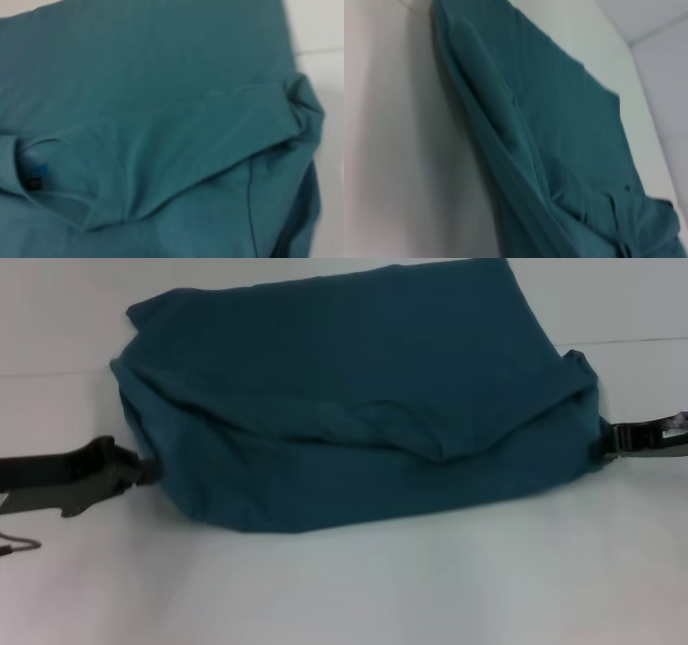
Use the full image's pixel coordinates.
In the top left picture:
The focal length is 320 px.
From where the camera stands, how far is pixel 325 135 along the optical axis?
25.7 centimetres

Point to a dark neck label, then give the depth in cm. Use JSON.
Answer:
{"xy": [34, 180], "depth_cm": 31.3}

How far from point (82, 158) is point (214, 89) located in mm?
144

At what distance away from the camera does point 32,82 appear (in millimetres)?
414

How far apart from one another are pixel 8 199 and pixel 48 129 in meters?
0.084

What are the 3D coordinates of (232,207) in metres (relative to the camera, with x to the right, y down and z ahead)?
(0.039, 0.053, 0.223)

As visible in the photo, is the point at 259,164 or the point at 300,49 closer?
the point at 259,164

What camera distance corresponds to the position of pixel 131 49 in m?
0.389

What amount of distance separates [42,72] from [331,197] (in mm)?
357

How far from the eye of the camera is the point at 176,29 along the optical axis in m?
0.383

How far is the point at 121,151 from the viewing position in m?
0.308

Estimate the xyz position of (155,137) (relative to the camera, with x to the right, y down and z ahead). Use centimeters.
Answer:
(-1.8, 0.7, 29.2)

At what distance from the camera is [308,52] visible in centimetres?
30.7

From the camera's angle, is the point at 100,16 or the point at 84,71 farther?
the point at 100,16

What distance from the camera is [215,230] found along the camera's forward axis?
21.7cm

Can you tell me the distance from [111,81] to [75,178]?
0.121m

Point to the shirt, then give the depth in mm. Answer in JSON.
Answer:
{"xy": [162, 81], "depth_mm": 344}

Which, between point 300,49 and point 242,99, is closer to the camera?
point 242,99

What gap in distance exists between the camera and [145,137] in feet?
0.966
